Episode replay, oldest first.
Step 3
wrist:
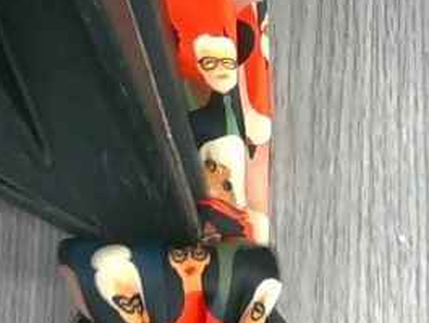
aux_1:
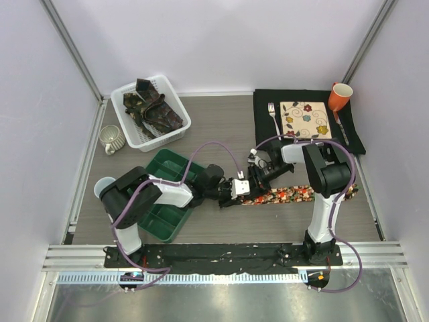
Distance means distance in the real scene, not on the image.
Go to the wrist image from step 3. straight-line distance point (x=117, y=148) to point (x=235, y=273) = 3 cm
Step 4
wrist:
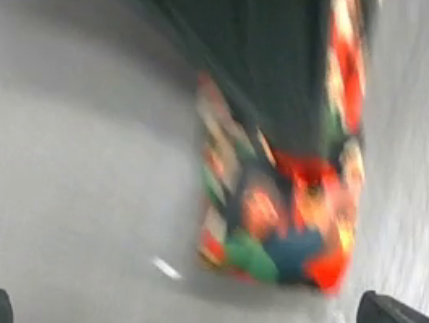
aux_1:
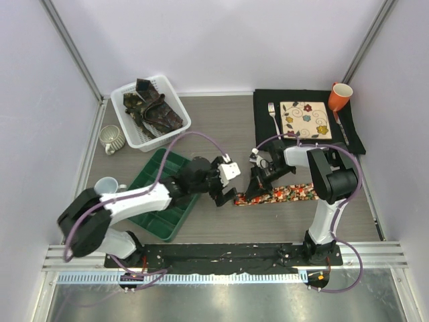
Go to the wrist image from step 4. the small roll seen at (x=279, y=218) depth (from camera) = 21 cm
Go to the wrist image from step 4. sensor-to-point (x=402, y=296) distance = 23 cm
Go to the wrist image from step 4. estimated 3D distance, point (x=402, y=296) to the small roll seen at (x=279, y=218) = 6 cm
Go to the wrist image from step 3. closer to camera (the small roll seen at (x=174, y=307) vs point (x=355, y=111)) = The small roll seen at (x=174, y=307)
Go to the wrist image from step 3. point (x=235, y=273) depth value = 11 cm
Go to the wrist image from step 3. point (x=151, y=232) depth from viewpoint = 11 cm
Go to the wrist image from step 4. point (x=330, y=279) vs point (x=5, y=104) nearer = Point (x=330, y=279)
